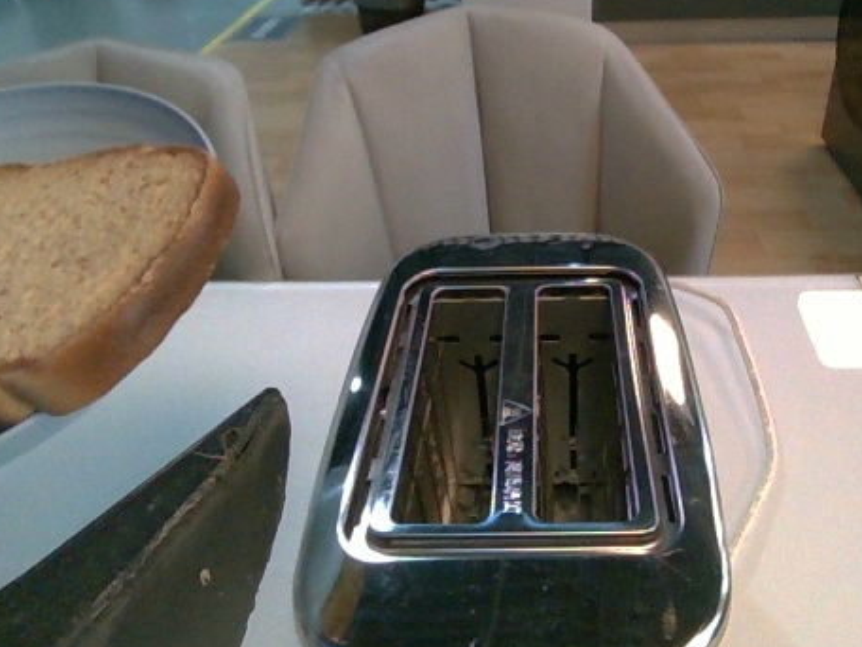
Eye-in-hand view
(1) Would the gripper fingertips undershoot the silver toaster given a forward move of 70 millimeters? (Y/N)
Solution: Y
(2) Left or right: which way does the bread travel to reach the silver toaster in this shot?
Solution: right
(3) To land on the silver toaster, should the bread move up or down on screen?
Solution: down
